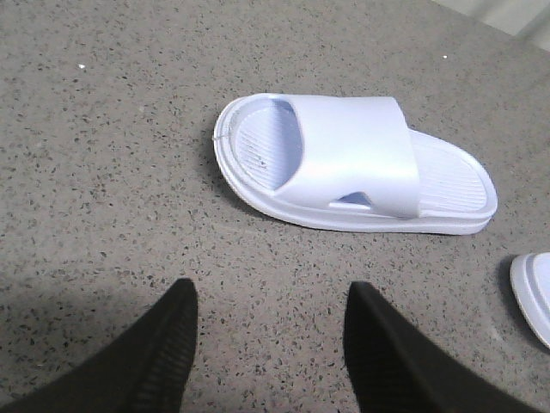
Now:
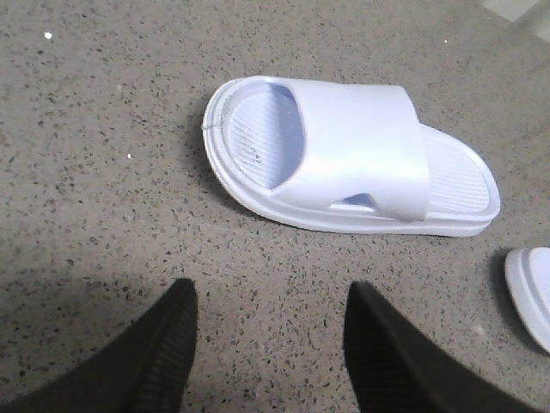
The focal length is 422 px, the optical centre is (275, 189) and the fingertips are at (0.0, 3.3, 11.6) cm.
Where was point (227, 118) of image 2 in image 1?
[234, 129]
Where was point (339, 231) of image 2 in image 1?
[341, 230]
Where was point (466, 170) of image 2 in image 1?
[463, 173]
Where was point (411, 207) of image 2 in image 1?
[403, 204]
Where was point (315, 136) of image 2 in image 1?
[313, 143]
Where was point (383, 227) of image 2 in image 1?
[382, 225]
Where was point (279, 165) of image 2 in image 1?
[283, 171]
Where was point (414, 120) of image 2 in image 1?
[403, 126]
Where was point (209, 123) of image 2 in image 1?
[218, 134]
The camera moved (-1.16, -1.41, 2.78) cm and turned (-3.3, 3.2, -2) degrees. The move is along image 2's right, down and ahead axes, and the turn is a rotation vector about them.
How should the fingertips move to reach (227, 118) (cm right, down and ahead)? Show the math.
Same point in image 1: (234, 129)
Lens distortion: small
Without the rotation = (234, 129) rotated by (3.3, -3.2, 2) degrees = (212, 102)
Disparity in y = 102 - 118 = -16 px
Pixels from centre = 102 - 189 = -87 px
Depth = (focal length × move down - pixels from centre × move ahead) / disparity = (422 × (-1.41) - (-87) × 2.78) / (-16) = (-595.02 - (-241.86)) / (-16) = -353.16 / (-16) = 22.1 cm
Right of the camera = (x - centre x) × depth / focal length = (227 - 275) × 22.1 / 422 = -2.5 cm
Down from the camera = (y - centre y) × depth / focal length = (118 - 189) × 22.1 / 422 = -3.7 cm
Offset = (right, down, depth) - fingertips = (-2.5, -3.7, 22.1) - (0.0, 3.3, 11.6) = (-2.5, -7.0, 10.5) cm
Is that point where the fingertips would close? no
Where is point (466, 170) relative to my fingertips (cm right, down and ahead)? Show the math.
Same point in image 1: (463, 173)
Lens distortion: small
Without the rotation = (463, 173) rotated by (3.3, -3.2, 2) degrees = (437, 155)
Disparity in x = 437 - 466 = -29 px
Pixels from centre = 437 - 275 = 162 px
Depth = (focal length × move right - pixels from centre × move ahead) / disparity = (422 × (-1.16) - 162 × 2.78) / (-29) = (-489.52 - 450.36) / (-29) = -939.88 / (-29) = 32.4 cm
Right of the camera ≈ 14.5 cm
Down from the camera ≈ -1.4 cm
Offset = (right, down, depth) - fingertips = (14.5, -1.4, 32.4) - (0.0, 3.3, 11.6) = (14.5, -4.7, 20.8) cm
Is that point where the fingertips would close? no
